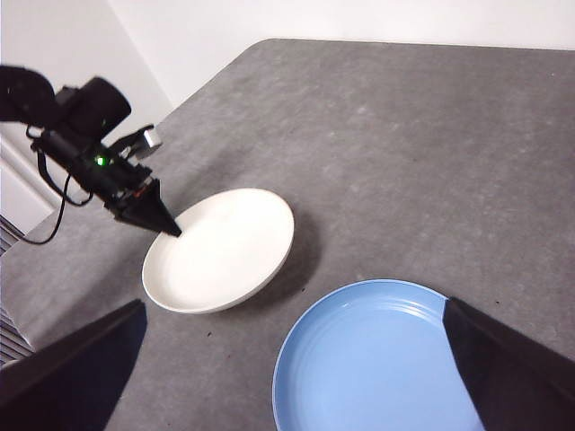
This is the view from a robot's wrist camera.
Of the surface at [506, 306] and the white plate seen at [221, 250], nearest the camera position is the surface at [506, 306].
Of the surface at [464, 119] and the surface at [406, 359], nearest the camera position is the surface at [406, 359].
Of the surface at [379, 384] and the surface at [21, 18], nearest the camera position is the surface at [379, 384].
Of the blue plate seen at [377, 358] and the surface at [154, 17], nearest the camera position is the blue plate seen at [377, 358].
